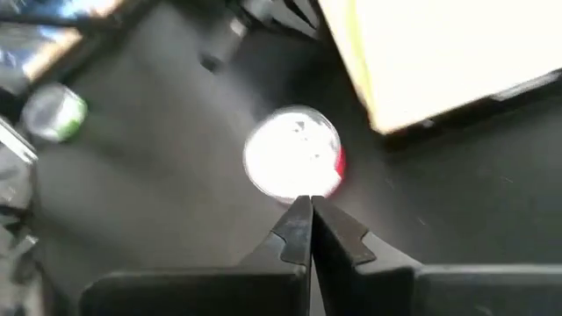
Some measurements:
depth from camera for the surface at <288, 49>
In inches, please. Answer: 14 inches
Tell me: the surface at <328, 240> or the surface at <167, 63>, which is nearer the camera? Answer: the surface at <328, 240>
Find the depth of the surface at <220, 227>. In inches, please. Answer: 12 inches
which one is more distant the surface at <188, 130> or the surface at <406, 139> Answer: the surface at <188, 130>
How far does the camera sit from the surface at <327, 207>, in inches? Answer: 4 inches
